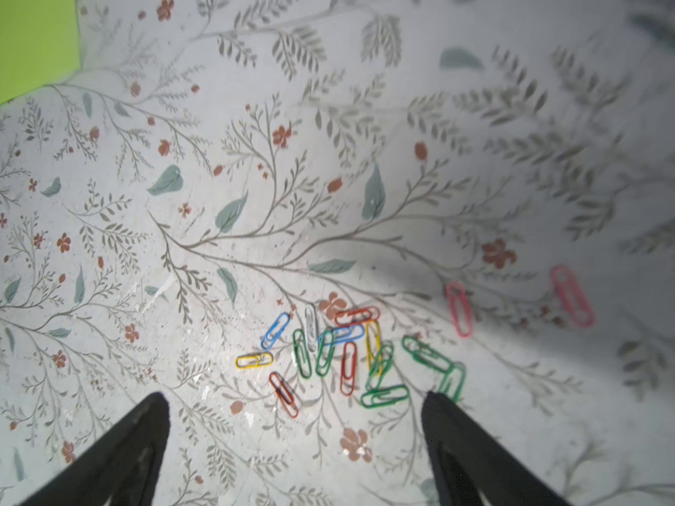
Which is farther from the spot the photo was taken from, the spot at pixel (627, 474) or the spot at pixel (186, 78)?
The spot at pixel (186, 78) is further.
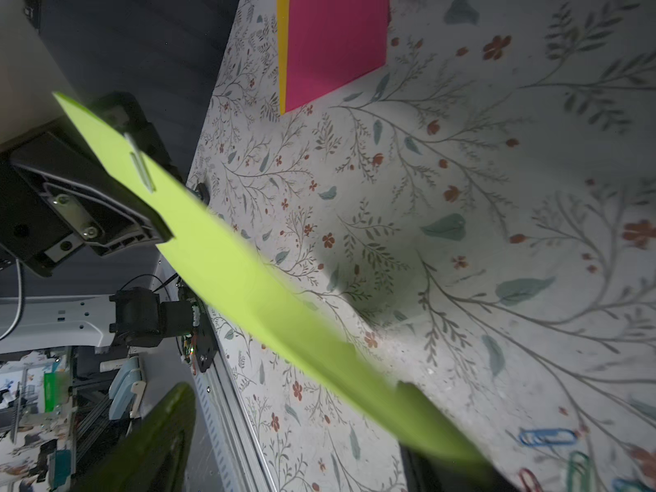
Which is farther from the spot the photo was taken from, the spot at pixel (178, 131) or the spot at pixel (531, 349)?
The spot at pixel (178, 131) is further.
